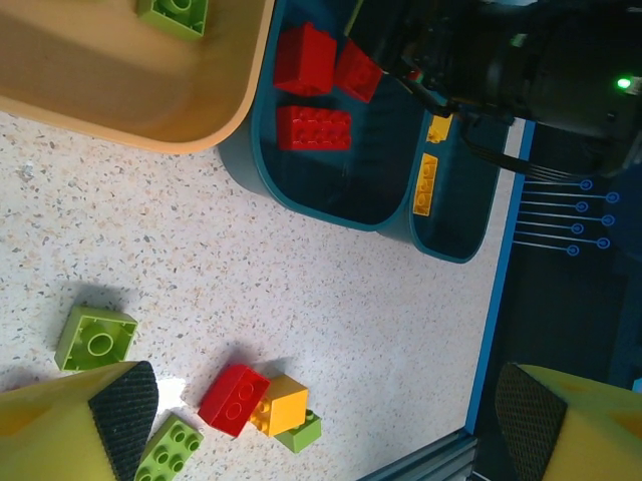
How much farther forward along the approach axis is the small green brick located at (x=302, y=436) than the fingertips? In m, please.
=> Around 0.152 meters
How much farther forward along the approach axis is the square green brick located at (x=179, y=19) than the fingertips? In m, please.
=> Around 0.190 meters
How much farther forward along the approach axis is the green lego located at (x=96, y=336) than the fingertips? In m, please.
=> Around 0.099 meters
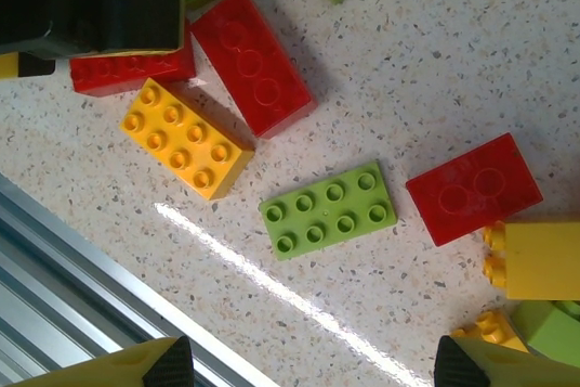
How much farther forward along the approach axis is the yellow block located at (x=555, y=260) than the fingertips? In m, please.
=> Around 0.072 meters
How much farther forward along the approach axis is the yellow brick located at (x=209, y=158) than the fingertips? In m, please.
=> Around 0.126 meters
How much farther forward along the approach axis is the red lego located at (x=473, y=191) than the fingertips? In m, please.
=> Around 0.096 meters
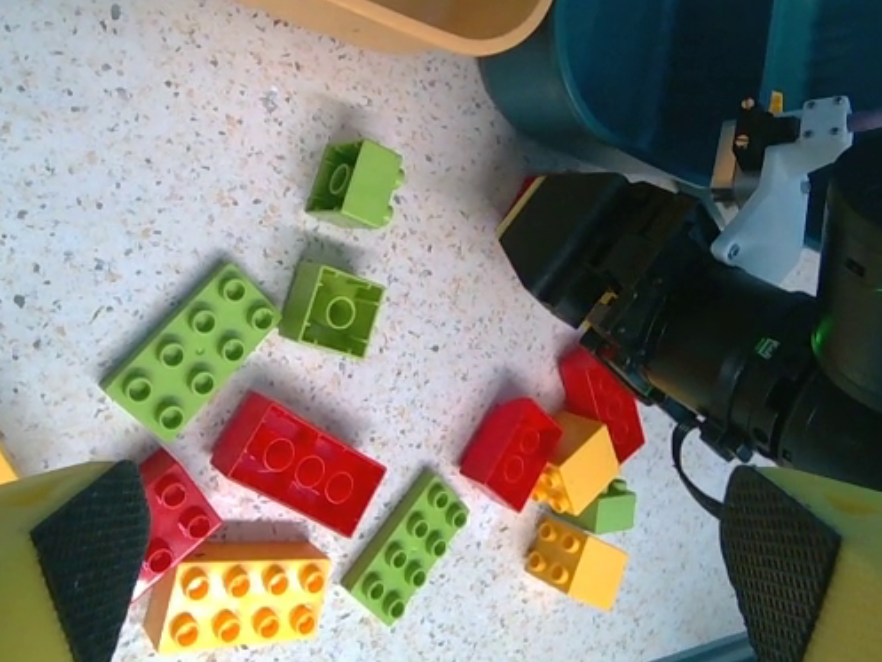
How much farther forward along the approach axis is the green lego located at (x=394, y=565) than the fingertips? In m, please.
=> Around 0.141 meters
